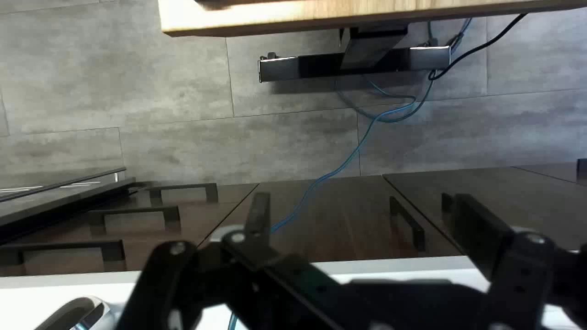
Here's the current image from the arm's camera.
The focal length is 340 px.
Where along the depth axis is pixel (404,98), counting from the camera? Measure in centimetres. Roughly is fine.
118 centimetres

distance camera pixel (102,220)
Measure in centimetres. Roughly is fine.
79 centimetres

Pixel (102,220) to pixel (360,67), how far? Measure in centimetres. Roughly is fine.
88 centimetres

